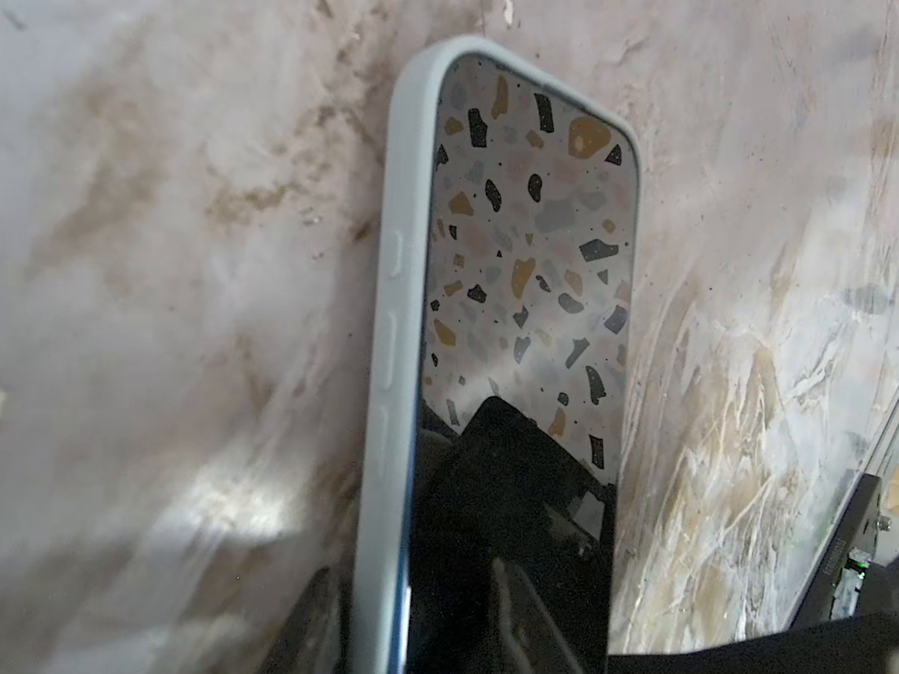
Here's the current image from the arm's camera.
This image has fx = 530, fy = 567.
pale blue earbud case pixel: Not in frame.
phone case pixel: (396, 264)
